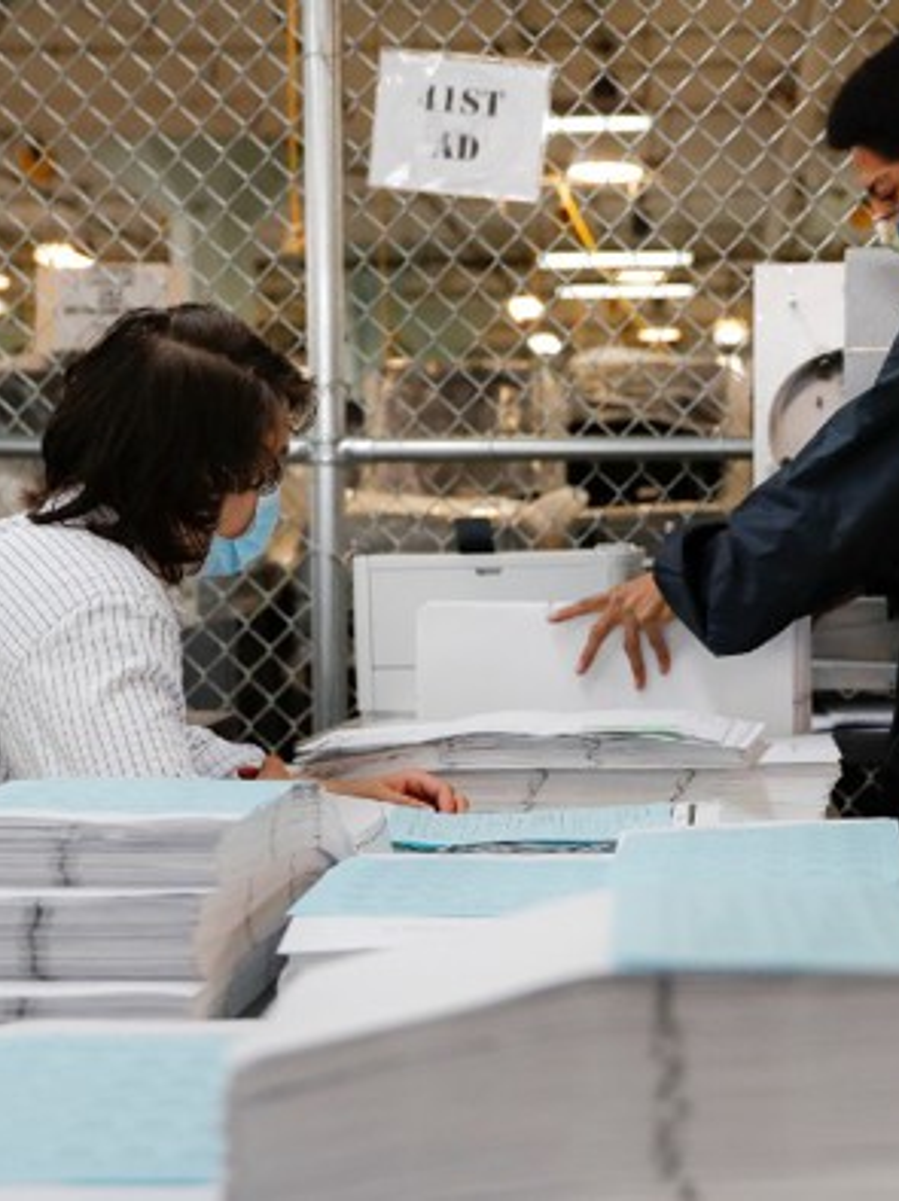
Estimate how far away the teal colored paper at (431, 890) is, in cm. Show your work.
Edges: (314, 886), (602, 886)
Actual span ≈ 21.6 cm
Apparent span = 602 - 314 = 288 px
Focal length ≈ 1680 px
Distance from the camera = focal length * actual span / apparent span = 1680 * 21.6 / 288 = 126.0 cm
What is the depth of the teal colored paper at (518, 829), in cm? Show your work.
Edges: (383, 829), (685, 823)
Actual span ≈ 28.8 cm
Apparent span = sqrt((685 - 383)^2 + (829 - 823)^2) = 302 px
Distance from the camera = focal length * actual span / apparent span = 1680 * 28.8 / 302 = 160.2 cm
